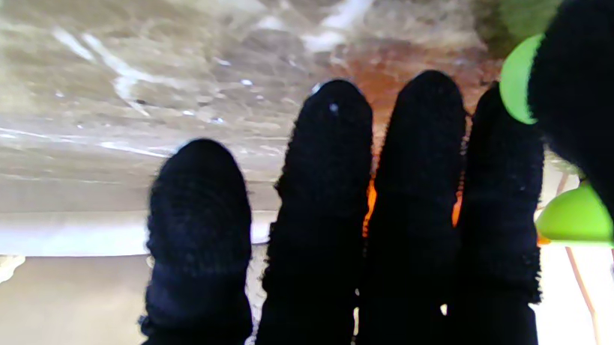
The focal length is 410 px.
How far does the point at 452,23 lie from the point of view of this shot? Report lengths in cm. Format: JSON
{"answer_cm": 8.2}
is the point at 39,247 further away than 100 centimetres from cam
Format: JSON
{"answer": false}
How much extra distance from the camera does the point at 50,231 have compared with the point at 344,13? Report lengths in cm. Format: JSON
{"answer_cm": 42.1}
depth from camera for the point at 118,336
Report lengths in cm. Format: JSON
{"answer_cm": 48.9}
